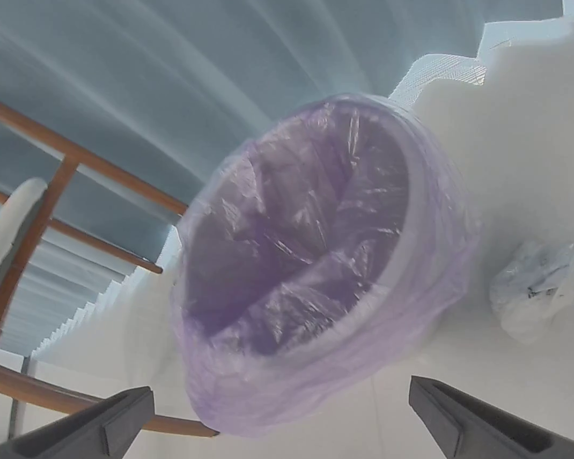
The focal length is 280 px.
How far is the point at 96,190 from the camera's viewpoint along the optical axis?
621mm

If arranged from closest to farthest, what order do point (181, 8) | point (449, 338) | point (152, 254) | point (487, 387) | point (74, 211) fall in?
point (487, 387)
point (449, 338)
point (181, 8)
point (74, 211)
point (152, 254)

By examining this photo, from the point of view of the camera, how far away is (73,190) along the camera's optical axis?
603 millimetres

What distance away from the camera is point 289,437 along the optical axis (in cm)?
30.7

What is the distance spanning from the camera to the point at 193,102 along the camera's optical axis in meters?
0.54

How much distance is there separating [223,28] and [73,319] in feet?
5.24

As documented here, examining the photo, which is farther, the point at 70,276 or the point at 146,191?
the point at 70,276

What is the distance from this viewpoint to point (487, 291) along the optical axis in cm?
28.4

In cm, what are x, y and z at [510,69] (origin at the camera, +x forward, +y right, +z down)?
(38.2, 40.1, -29.7)

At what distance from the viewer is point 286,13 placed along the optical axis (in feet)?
1.40

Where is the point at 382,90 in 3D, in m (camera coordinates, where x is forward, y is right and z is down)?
(0.499, 0.184, -0.271)

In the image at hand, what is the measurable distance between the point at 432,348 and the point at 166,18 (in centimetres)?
61.5

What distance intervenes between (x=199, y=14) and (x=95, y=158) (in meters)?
0.31

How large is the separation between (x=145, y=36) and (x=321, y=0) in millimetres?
302

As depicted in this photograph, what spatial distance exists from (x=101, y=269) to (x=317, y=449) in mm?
949

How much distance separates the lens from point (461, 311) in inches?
11.69

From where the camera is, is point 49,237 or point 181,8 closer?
point 181,8

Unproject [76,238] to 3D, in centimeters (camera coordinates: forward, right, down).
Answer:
(66.8, -59.4, 1.5)

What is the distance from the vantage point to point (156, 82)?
48.5cm

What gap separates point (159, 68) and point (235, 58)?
0.520 ft

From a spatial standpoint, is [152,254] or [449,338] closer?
[449,338]

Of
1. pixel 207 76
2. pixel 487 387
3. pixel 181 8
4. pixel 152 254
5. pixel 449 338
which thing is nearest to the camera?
pixel 487 387

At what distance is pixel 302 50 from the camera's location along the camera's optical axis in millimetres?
501
